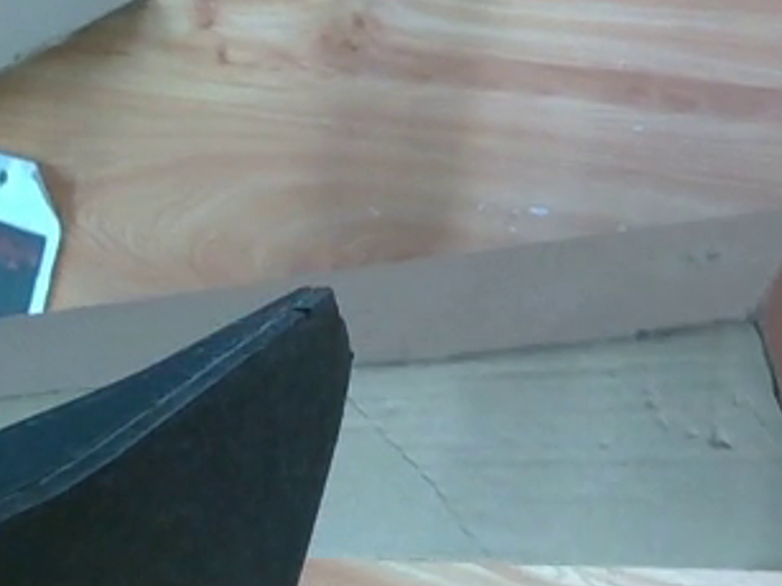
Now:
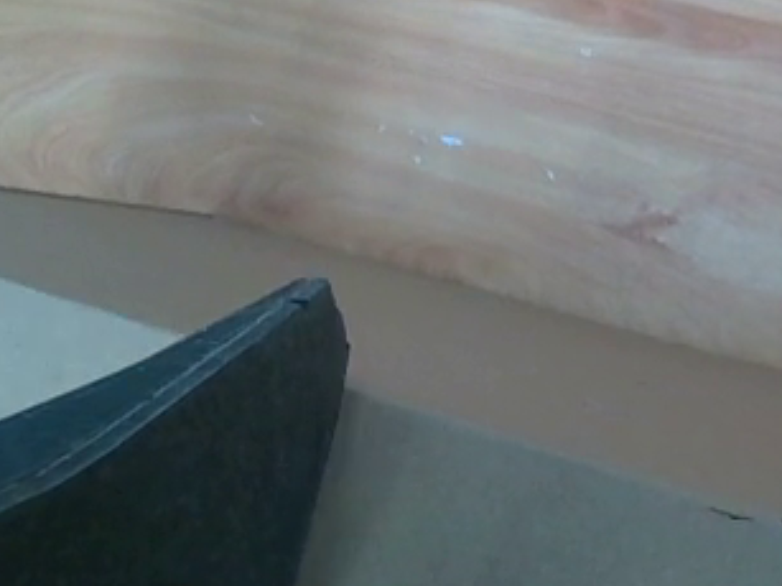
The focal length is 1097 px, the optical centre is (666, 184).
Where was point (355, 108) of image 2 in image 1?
[456, 193]
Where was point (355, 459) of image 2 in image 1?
moved
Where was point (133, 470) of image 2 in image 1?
on the gripper
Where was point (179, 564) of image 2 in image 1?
on the gripper
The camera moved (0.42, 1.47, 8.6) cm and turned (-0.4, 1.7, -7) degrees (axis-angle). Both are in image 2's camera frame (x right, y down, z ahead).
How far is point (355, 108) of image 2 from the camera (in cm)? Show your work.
In image 1: (456, 193)
Lens distortion: small
Without the rotation = (456, 193) rotated by (0.4, -1.7, 7) degrees = (423, 158)
Parallax in x = 423 − 355 = 68 px
Pixels from centre = 423 − 666 = -243 px
Depth = (focal length × move right − pixels from centre × move ahead) / parallax = (1097 × 0.42 − (-243) × 8.6) / 68 = (460.74 − (-2089.8)) / 68 = 2550.54 / 68 = 37.5 cm
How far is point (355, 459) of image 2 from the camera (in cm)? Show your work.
In image 1: it moved, so can't triangulate
Estimated depth ≈ 13.7 cm
